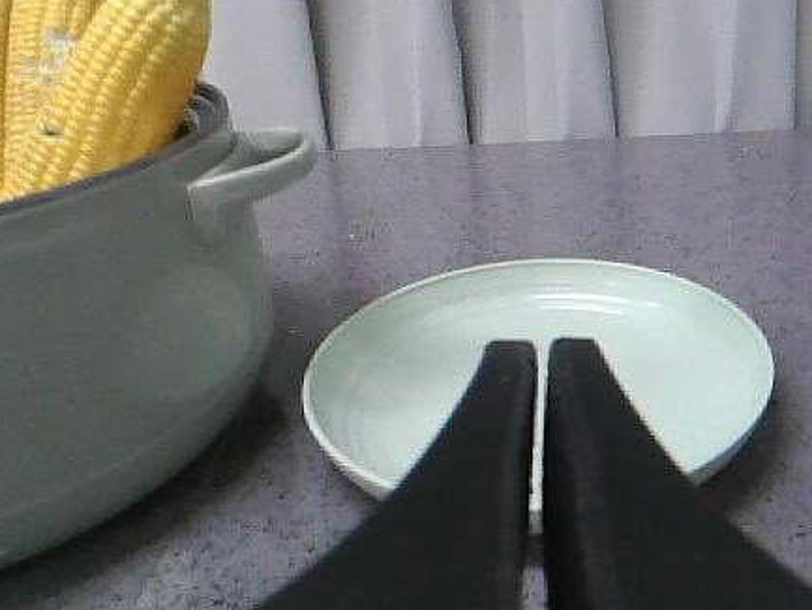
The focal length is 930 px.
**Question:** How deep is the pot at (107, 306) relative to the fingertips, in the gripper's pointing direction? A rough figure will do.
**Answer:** 18 centimetres

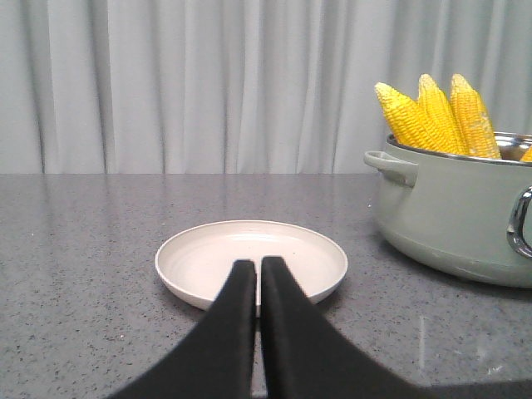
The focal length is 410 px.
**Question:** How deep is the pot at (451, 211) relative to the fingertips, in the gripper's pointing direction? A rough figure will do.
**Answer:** 26 centimetres

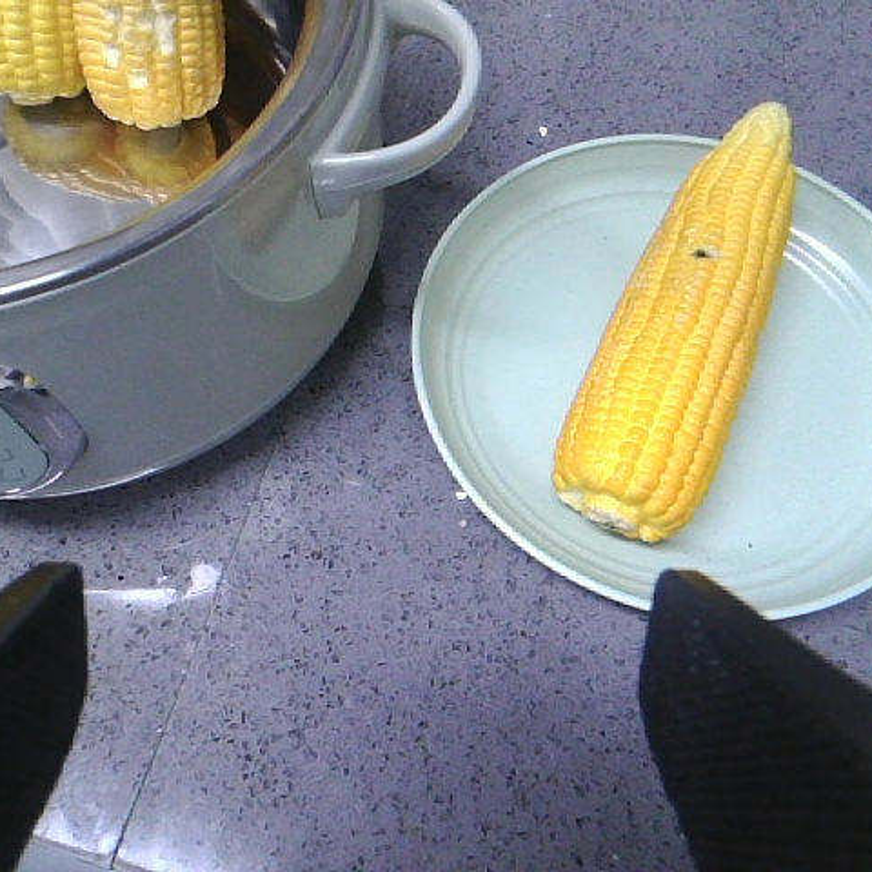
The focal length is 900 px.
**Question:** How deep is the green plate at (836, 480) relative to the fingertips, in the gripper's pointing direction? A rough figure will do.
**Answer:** 19 centimetres

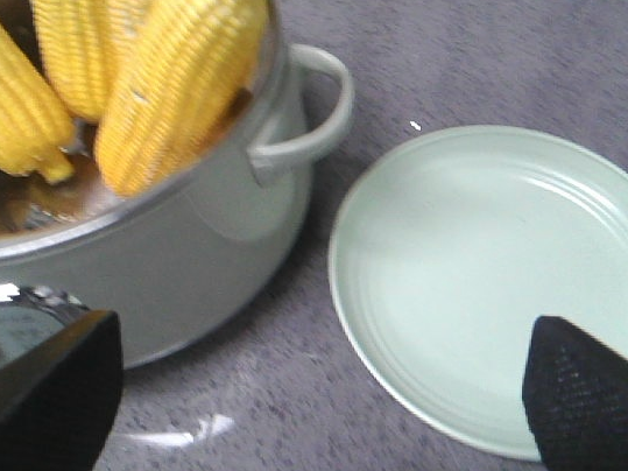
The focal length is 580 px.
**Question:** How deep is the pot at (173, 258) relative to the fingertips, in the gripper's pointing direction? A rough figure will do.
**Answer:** 13 centimetres

